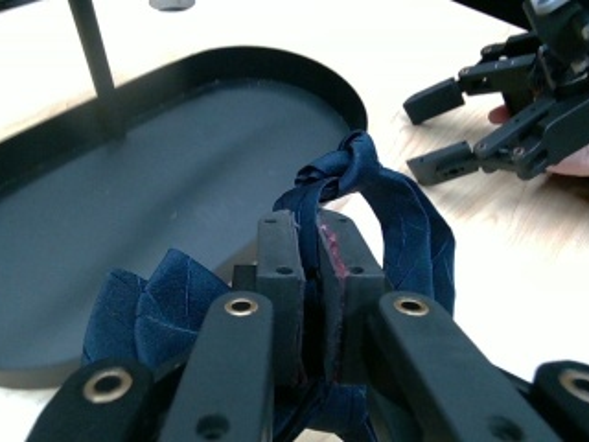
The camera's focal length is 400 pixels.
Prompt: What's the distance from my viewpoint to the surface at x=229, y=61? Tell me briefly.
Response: It's about 319 mm away.

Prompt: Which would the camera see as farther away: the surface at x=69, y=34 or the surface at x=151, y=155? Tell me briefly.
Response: It would be the surface at x=69, y=34.

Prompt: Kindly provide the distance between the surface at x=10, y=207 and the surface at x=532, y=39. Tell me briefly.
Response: Just about 350 mm.

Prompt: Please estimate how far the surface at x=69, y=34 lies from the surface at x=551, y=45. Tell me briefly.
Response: About 382 mm, straight-line.

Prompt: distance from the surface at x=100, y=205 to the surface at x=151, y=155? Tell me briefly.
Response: Somewhere around 52 mm.

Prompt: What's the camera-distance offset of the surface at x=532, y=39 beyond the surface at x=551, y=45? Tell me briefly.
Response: Roughly 53 mm.

